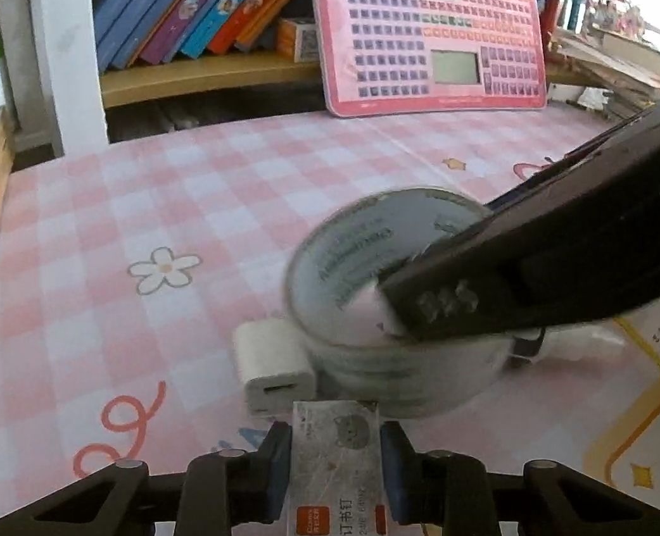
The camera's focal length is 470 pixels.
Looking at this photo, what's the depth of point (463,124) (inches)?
17.9
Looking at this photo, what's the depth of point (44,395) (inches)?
6.8
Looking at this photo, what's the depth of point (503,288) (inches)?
3.2
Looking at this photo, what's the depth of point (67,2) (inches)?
11.0
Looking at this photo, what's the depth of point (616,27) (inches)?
24.8
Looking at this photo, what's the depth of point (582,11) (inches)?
24.8
